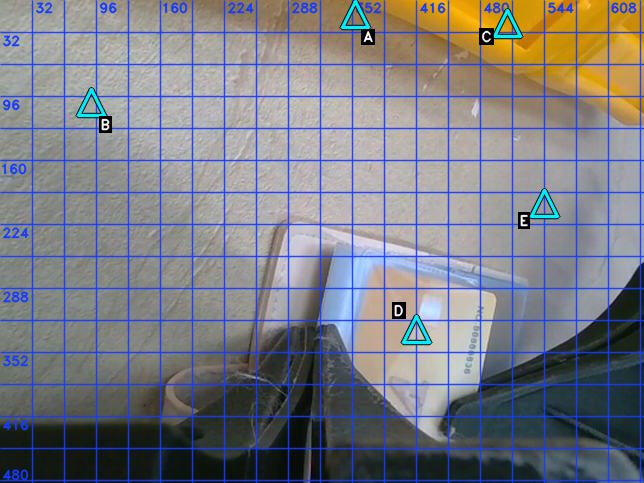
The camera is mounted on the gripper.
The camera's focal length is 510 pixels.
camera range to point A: 15 cm.
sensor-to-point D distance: 17 cm.
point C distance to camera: 14 cm.
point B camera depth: 11 cm.
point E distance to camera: 25 cm.
